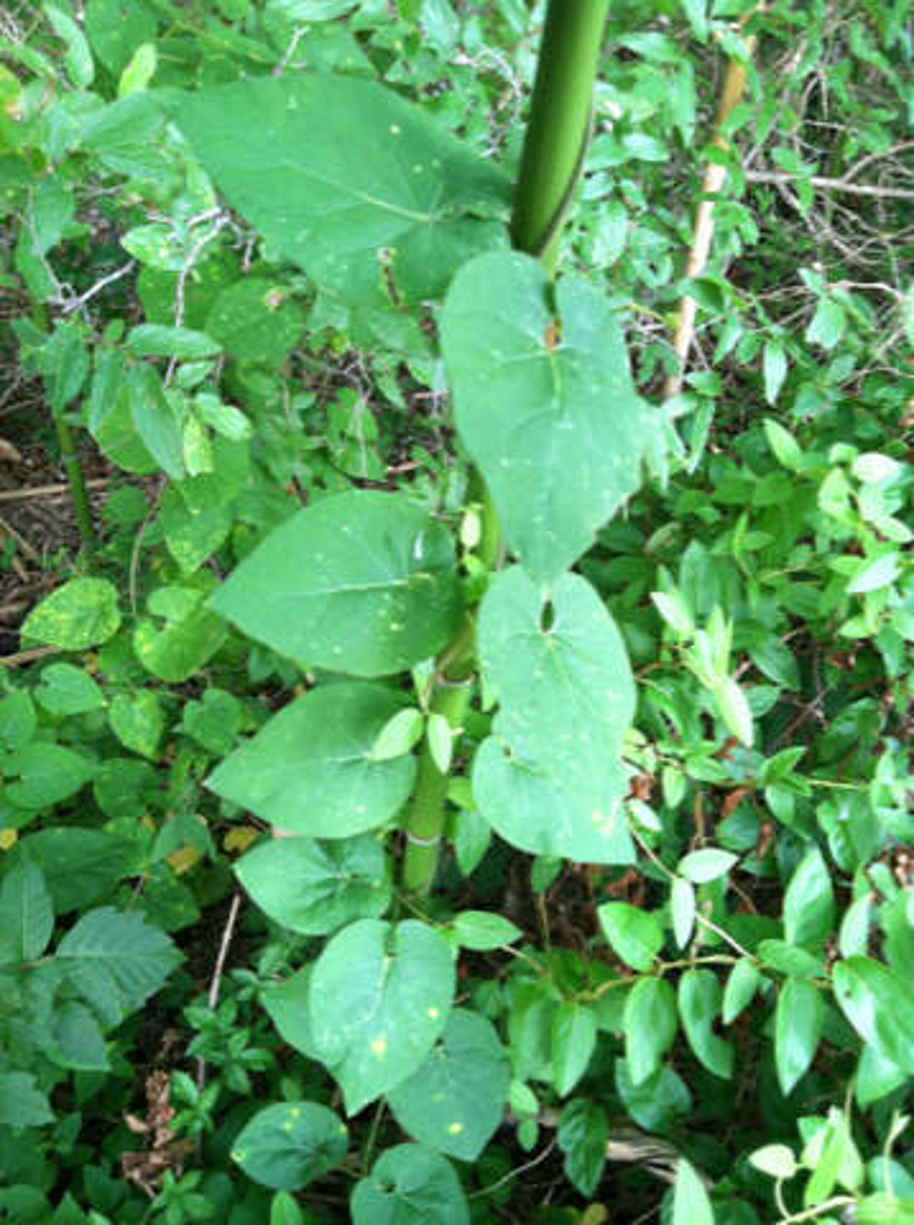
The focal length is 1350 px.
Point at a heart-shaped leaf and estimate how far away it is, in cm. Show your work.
Location: (542, 404)
Opposite edges: (506, 253), (578, 557)
Span in the image = √((578 - 506)² + (557 - 253)²) = 312 px
Actual span ≈ 8.9 cm
Distance = focal length · actual span / span in the image = 1350 · 8.9 / 312 = 38.5 cm
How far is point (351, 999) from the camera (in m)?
0.54
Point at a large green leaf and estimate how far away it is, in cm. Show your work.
Location: (348, 182)
Opposite edges: (174, 100), (499, 243)
Span in the image = √((499 - 174)² + (243 - 100)²) = 355 px
Actual span ≈ 10.9 cm
Distance = focal length · actual span / span in the image = 1350 · 10.9 / 355 = 41.5 cm
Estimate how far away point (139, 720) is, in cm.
71.1
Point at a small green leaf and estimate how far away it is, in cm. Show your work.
Location: (797, 1029)
Opposite edges: (785, 1096), (802, 981)
Span in the image = √((802 - 785)² + (1096 - 981)²) = 116 px
Actual span ≈ 4.9 cm
Distance = focal length · actual span / span in the image = 1350 · 4.9 / 116 = 57.0 cm
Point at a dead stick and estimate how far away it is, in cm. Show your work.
Location: (705, 215)
Opposite edges: (667, 396), (744, 19)
Span in the image = √((744 - 667)² + (396 - 19)²) = 385 px
Actual span ≈ 22.6 cm
Distance = focal length · actual span / span in the image = 1350 · 22.6 / 385 = 79.2 cm
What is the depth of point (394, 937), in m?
0.57
